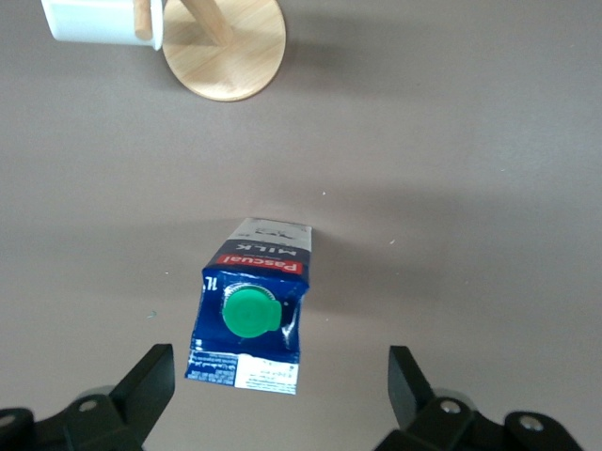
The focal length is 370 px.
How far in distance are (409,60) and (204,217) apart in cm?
27.9

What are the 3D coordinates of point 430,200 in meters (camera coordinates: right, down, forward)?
(0.142, -0.033, 0.409)

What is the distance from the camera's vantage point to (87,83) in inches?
15.14

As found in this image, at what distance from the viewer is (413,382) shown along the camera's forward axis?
12.0 centimetres

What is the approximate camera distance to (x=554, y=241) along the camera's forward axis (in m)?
0.418

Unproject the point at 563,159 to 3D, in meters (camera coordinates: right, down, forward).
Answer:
(0.287, -0.078, 0.399)

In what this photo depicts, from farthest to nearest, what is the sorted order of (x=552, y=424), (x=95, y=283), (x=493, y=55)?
(x=95, y=283)
(x=493, y=55)
(x=552, y=424)

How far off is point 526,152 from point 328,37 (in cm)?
24.8

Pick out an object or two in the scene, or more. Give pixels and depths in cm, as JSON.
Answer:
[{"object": "milk", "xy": [252, 315], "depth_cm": 22.3}]

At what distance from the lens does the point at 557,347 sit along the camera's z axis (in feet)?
1.462

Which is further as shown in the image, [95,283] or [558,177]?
[95,283]

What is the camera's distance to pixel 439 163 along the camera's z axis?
40.1 centimetres

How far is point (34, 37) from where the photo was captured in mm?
376

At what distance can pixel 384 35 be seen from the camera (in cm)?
37.4

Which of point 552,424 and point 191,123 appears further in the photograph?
point 191,123

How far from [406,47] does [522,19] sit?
0.395 feet

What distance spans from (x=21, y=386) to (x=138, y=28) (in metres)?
0.503

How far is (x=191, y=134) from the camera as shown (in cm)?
39.5
